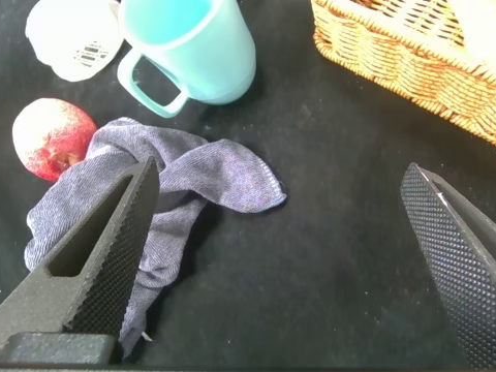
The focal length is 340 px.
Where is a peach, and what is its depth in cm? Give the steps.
Position in the image: (54, 138)
Edge pixels: (20, 159), (83, 111)
Size in pixels = √((83 - 20)² + (159 - 111)²) = 79 px
Physical size ≈ 6.6 cm
Depth = focal length · physical size / size in pixels = 340 · 6.6 / 79 = 28.4 cm
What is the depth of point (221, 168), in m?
0.26
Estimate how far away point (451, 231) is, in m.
0.09
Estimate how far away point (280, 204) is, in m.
0.26
